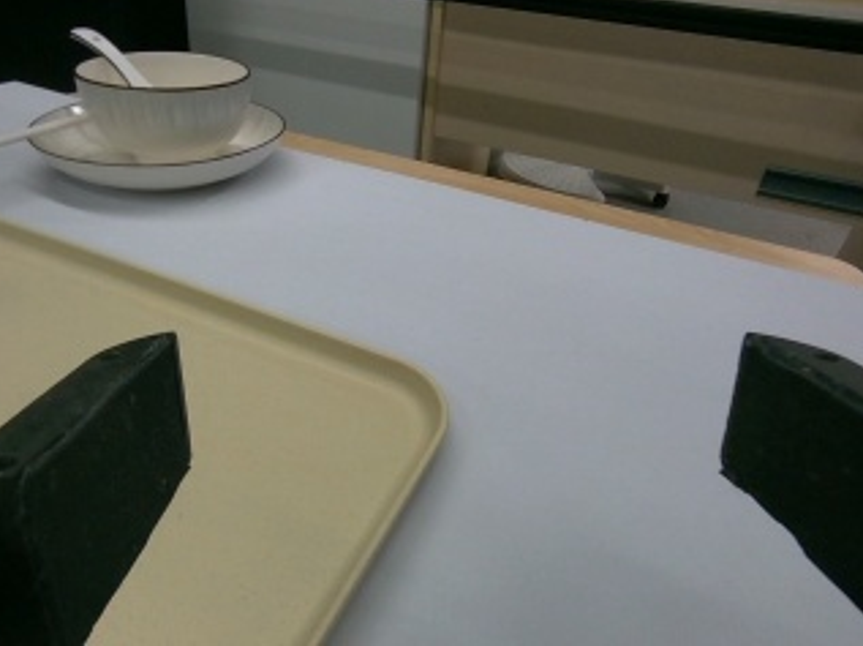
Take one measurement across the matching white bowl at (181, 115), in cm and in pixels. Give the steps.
Actual size: about 10.5 cm
Opposite edges: (83, 103), (249, 103)
Apparent size = 249 - 83 = 166 px
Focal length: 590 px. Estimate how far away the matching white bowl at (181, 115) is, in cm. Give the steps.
Distance from the camera = focal length * actual size / apparent size = 590 * 10.5 / 166 = 37.3 cm
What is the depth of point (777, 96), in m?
1.161
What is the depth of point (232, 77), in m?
0.435
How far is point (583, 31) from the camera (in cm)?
123.5
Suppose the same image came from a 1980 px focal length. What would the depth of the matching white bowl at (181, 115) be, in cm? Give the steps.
Distance from the camera = focal length * actual size / apparent size = 1980 * 10.5 / 166 = 125.2 cm
